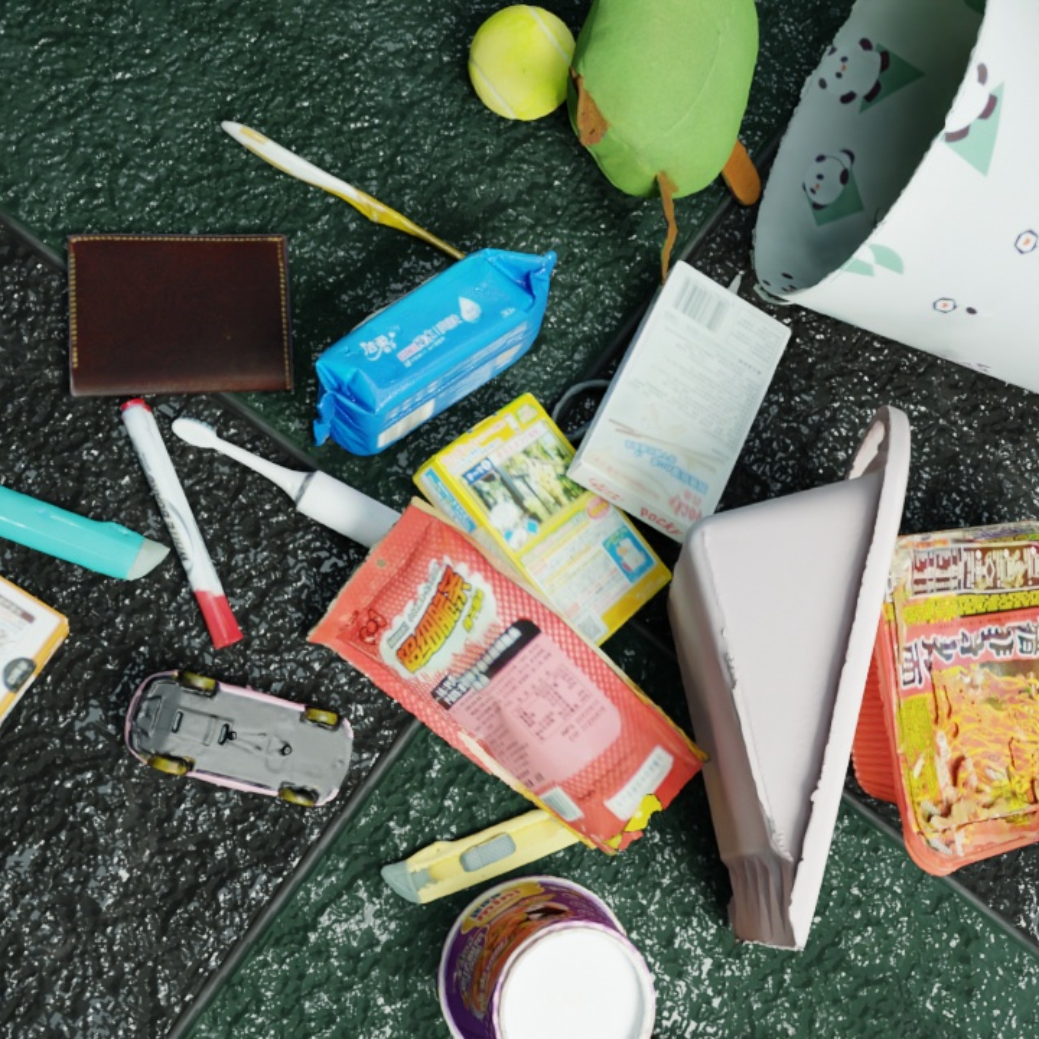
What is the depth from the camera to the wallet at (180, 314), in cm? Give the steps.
Edge pixels: (70, 314), (288, 314)
True size parallel to the image plane ~ 12.3 cm
Size in pixels = 288 - 70 = 218 px
Focal length ~ 1320 px
Depth = focal length * true size / size in pixels = 1320 * 12.3 / 218 = 74.5 cm
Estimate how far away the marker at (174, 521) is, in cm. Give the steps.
Edge pixels: (130, 397), (229, 646)
True size parallel to the image plane ~ 14.7 cm
Size in pixels = sqrt((229 - 130)**2 + (646 - 397)**2) = 268 px
Depth = focal length * true size / size in pixels = 1320 * 14.7 / 268 = 72.4 cm
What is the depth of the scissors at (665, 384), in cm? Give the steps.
Edge pixels: (738, 295), (629, 514)
True size parallel to the image plane ~ 15.0 cm
Size in pixels = sqrt((738 - 629)**2 + (514 - 295)**2) = 245 px
Depth = focal length * true size / size in pixels = 1320 * 15.0 / 245 = 80.8 cm
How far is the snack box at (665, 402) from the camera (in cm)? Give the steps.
Edge pixels: (735, 293), (628, 513)
True size parallel to the image plane ~ 14.5 cm
Size in pixels = sqrt((735 - 628)**2 + (513 - 293)**2) = 245 px
Depth = focal length * true size / size in pixels = 1320 * 14.5 / 245 = 78.1 cm
